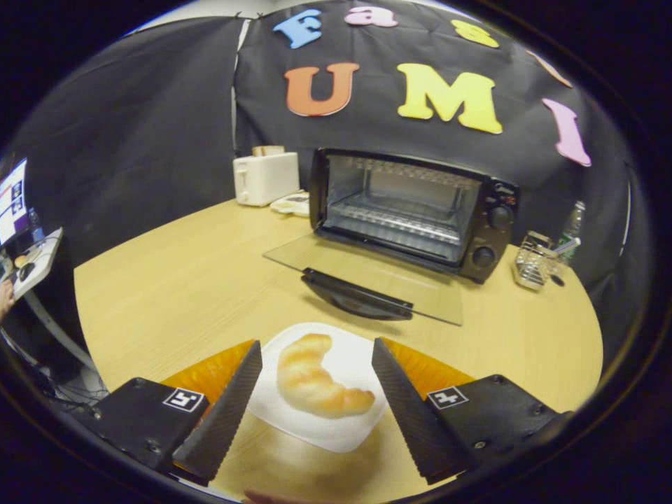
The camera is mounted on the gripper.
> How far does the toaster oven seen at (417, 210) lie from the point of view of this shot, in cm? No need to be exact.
52 centimeters
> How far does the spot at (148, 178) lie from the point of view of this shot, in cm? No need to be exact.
71 centimeters
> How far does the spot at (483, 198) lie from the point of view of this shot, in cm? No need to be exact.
28 centimeters
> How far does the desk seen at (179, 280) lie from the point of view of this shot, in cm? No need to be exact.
30 centimeters
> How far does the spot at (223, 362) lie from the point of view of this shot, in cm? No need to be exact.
10 centimeters
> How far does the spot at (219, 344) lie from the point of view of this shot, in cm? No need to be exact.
20 centimeters
